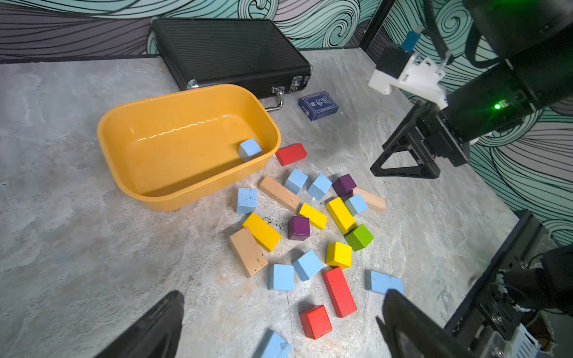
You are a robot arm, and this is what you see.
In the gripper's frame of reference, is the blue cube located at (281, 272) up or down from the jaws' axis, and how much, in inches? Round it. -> Down by 6 in.
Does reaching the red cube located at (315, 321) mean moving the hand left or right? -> Right.
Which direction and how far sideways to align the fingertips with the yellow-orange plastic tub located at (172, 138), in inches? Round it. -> Left by 8 in.
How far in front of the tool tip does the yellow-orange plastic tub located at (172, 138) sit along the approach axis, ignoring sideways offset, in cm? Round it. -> Around 29 cm.
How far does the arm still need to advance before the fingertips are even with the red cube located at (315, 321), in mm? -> Around 96 mm.
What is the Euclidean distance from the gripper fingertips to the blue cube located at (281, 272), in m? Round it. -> Around 0.20 m.
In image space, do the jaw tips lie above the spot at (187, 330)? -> Yes.
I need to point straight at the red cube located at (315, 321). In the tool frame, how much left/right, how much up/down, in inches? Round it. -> Right by 2 in and down by 7 in.
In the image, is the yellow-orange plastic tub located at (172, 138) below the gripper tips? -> No.
